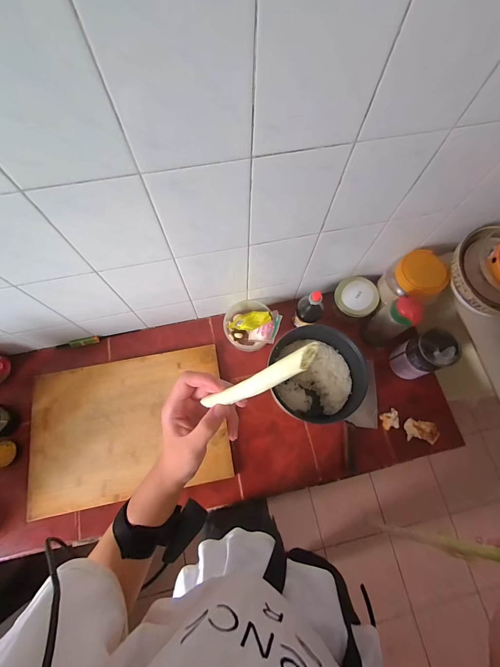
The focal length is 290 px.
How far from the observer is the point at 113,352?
835mm

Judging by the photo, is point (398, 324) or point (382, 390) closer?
point (398, 324)

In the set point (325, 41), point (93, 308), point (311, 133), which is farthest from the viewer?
point (93, 308)

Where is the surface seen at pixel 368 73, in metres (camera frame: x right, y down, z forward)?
(0.134, -0.293, 0.330)

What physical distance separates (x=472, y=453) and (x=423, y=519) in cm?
36.6

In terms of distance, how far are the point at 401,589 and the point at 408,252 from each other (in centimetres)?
131.4

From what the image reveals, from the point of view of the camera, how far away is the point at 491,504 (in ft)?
4.064

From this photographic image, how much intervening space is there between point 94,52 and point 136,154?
10.0 cm

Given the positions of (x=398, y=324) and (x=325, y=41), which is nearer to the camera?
(x=325, y=41)

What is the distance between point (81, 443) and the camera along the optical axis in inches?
28.52

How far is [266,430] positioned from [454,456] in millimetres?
1046

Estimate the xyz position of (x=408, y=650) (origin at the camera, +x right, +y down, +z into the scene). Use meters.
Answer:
(0.592, 1.184, 1.092)

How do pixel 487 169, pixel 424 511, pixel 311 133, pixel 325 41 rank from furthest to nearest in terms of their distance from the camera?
pixel 424 511 > pixel 487 169 > pixel 311 133 > pixel 325 41

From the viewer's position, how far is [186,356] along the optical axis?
815mm

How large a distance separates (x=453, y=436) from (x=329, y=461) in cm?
33.3

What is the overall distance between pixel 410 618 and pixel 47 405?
150.6 centimetres

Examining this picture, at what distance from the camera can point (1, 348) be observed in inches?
29.39

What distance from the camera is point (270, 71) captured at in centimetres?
31.1

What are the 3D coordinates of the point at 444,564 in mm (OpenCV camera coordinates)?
(765, 905, 1147)

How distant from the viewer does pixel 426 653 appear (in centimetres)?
107.5

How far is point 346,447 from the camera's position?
2.428 feet

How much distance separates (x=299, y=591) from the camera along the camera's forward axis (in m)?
0.424
